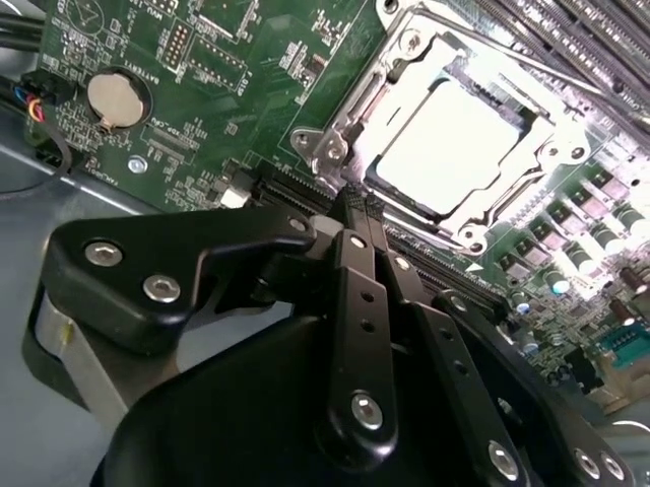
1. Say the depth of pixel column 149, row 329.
2.6 inches
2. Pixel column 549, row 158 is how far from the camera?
6.1 inches
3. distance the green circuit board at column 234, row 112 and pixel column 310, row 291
3.2 inches
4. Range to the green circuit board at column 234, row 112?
6.1 inches
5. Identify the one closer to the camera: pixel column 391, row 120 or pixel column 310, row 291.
pixel column 310, row 291
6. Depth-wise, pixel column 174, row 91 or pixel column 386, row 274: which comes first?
pixel column 386, row 274
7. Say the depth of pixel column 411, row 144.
5.9 inches
